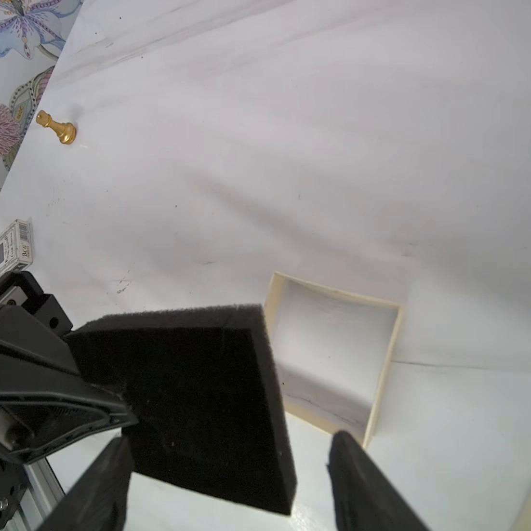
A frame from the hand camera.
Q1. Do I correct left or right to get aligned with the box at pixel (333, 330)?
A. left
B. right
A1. B.

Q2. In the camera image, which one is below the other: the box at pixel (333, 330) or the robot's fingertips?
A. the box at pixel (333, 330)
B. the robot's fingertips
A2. B.

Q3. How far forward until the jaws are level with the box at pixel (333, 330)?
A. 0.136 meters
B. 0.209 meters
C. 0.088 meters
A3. A.

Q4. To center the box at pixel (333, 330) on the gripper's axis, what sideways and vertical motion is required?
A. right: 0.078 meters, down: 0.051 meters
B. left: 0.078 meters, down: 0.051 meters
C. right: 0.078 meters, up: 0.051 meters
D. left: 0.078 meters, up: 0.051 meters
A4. A.

